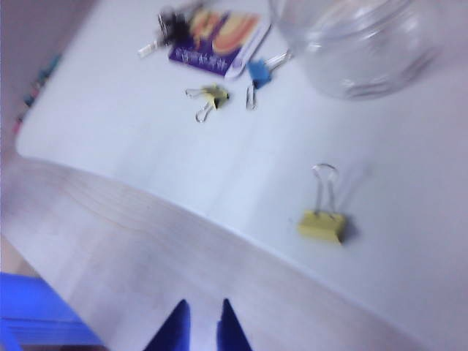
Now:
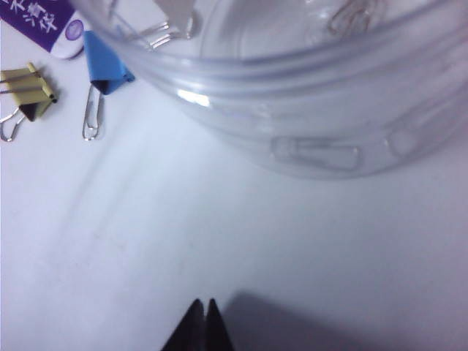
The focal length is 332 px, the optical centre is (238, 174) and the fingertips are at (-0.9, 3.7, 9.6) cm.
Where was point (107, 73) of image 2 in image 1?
[259, 76]
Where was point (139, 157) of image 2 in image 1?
[277, 112]
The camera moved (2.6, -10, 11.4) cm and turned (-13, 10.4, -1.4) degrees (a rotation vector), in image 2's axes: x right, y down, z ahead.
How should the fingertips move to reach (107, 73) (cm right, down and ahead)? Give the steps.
In image 1: (259, 76)
Lens distortion: small
Corrected for the turn = (259, 76) rotated by (13, -10.4, 1.4) degrees = (201, -14)
Shift in x = 201 - 107 = 94 px
Pixels from centre = 201 - 238 = -37 px
Depth = (focal length · move right - pixels from centre · move ahead) / shift = (332 · 2.6 - (-37) · 11.4) / 94 = (863.2 - (-421.8)) / 94 = 1285 / 94 = 13.7 cm
Right of the camera = (x - centre x) · depth / focal length = (107 - 238) · 13.7 / 332 = -5.4 cm
Down from the camera = (y - centre y) · depth / focal length = (73 - 174) · 13.7 / 332 = -4.2 cm
Offset = (right, down, depth) - fingertips = (-5.4, -4.2, 13.7) - (-0.9, 3.7, 9.6) = (-4.5, -7.9, 4.1) cm
Between the fingers? no
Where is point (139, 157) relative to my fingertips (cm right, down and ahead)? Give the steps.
In image 1: (277, 112)
Lens distortion: small
Corrected for the turn = (277, 112) rotated by (13, -10.4, 1.4) degrees = (219, 30)
Shift in y = 30 - 157 = -127 px
Pixels from centre = 30 - 174 = -144 px
Depth = (focal length · move down - pixels from centre · move ahead) / shift = (332 · (-10) - (-144) · 11.4) / (-127) = (-3320 - (-1641.6)) / (-127) = -1678.4 / (-127) = 13.2 cm
Right of the camera = (x - centre x) · depth / focal length = (139 - 238) · 13.2 / 332 = -3.9 cm
Down from the camera = (y - centre y) · depth / focal length = (157 - 174) · 13.2 / 332 = -0.7 cm
Offset = (right, down, depth) - fingertips = (-3.9, -0.7, 13.2) - (-0.9, 3.7, 9.6) = (-3.0, -4.4, 3.6) cm
Between the fingers? no
